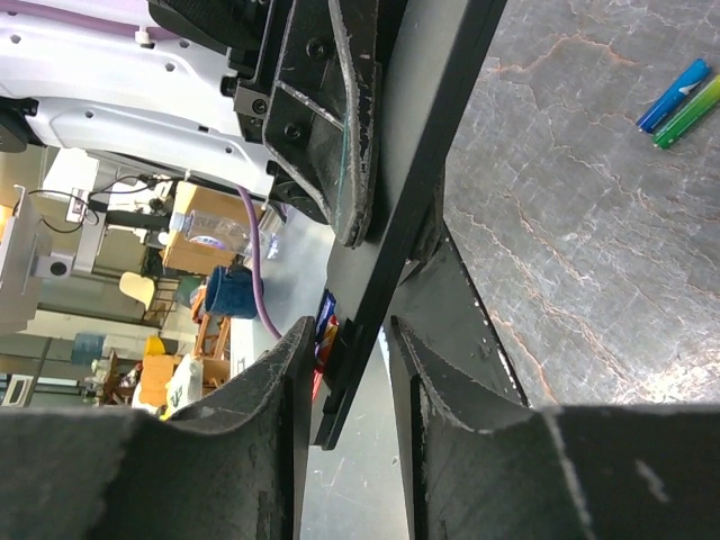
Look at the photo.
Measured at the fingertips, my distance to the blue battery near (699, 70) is 0.248 m.
